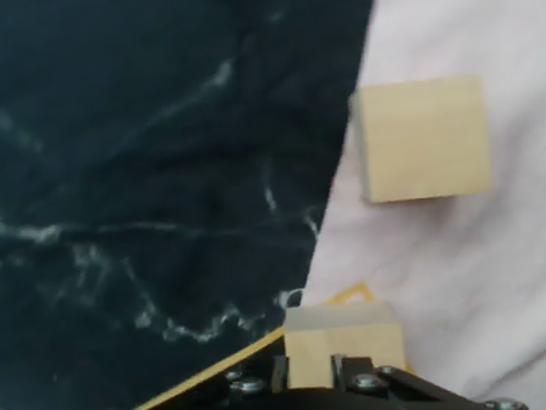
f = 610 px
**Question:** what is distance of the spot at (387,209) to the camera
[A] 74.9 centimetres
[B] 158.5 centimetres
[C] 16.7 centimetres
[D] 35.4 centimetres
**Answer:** [D]

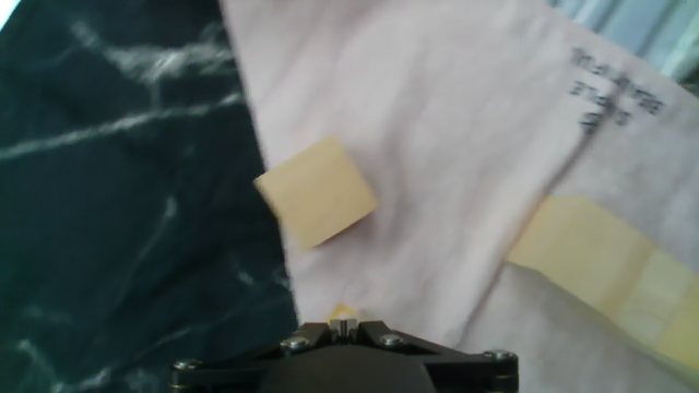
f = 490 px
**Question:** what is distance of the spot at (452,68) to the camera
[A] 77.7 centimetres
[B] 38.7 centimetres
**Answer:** [B]

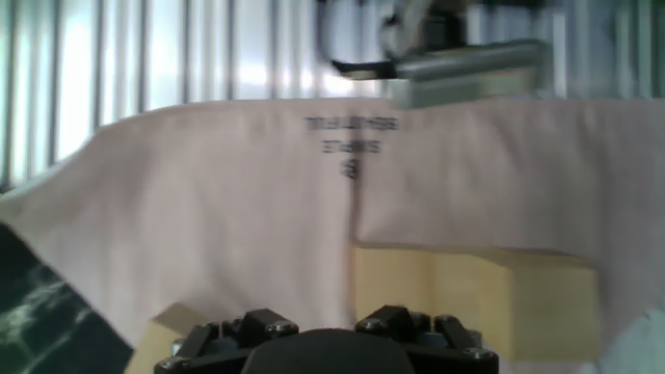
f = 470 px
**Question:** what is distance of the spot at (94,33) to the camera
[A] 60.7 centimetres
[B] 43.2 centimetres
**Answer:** [B]

